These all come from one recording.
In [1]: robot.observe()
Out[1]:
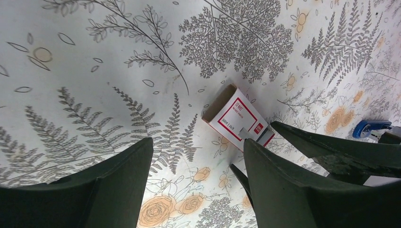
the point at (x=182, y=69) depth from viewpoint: 6 inches
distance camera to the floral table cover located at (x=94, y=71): 5 inches
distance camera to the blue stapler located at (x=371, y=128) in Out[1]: 15 inches
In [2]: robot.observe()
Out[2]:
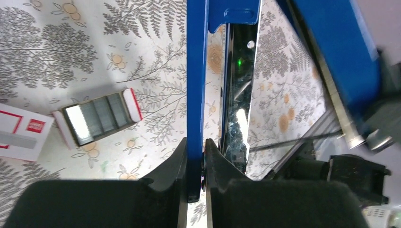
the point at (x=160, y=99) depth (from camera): 10 inches
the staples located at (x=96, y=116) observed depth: 8 inches
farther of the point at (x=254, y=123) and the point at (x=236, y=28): the point at (x=254, y=123)
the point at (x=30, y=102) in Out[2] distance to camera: 7 inches
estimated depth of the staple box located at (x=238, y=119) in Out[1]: 7 inches
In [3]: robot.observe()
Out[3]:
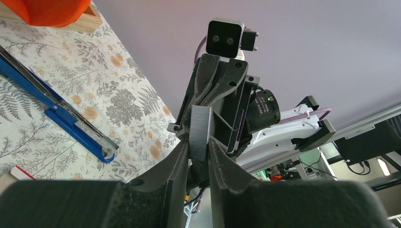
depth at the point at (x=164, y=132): 27 inches
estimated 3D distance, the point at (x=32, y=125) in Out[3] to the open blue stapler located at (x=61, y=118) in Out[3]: 2 inches
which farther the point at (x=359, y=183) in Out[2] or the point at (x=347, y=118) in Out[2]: the point at (x=359, y=183) in Out[2]
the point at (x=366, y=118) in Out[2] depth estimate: 4 inches
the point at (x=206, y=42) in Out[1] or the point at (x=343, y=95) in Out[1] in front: the point at (x=206, y=42) in Out[1]
